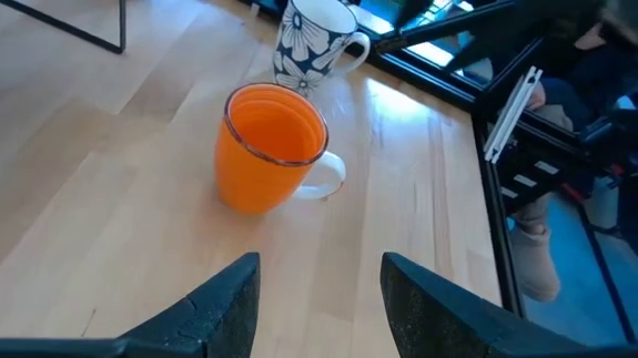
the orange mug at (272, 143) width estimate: 9.8 cm
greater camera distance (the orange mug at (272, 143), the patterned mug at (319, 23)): the patterned mug
